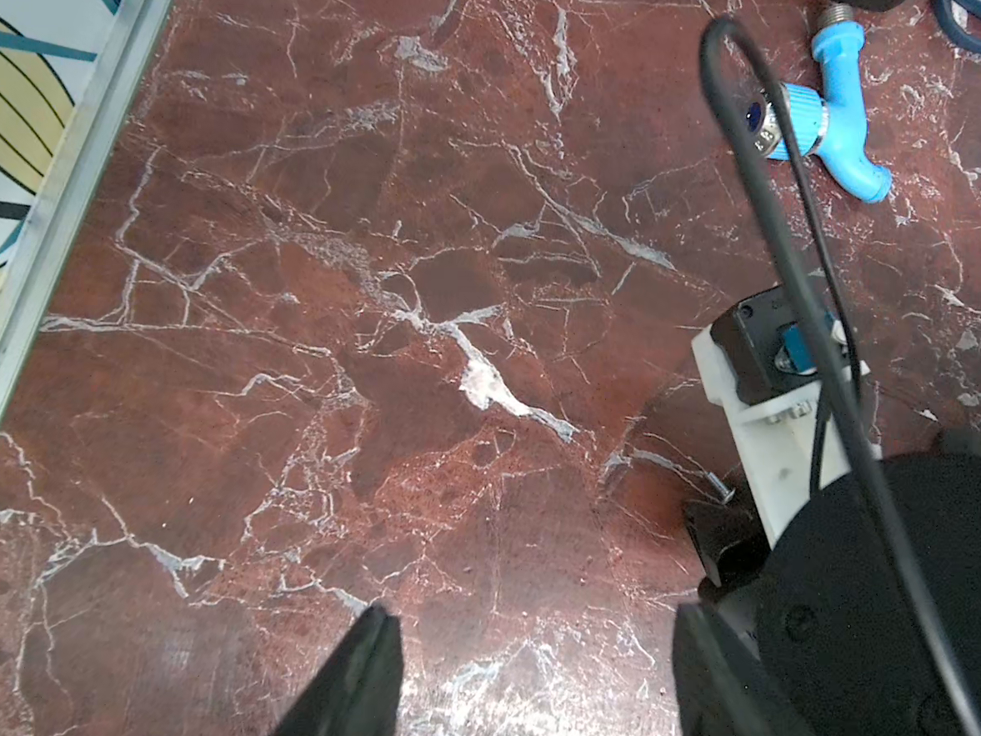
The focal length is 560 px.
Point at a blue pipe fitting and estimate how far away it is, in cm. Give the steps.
Location: (829, 122)
Endpoints: (819, 31), (849, 193)
Size in the image = sqrt((849 - 819)^2 + (193 - 31)^2) = 165 px
Actual size: about 9.2 cm
Depth = focal length * actual size / size in the image = 560 * 9.2 / 165 = 31.2 cm
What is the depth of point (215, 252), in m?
0.296
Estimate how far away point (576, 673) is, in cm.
27.6
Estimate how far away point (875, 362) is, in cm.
31.8
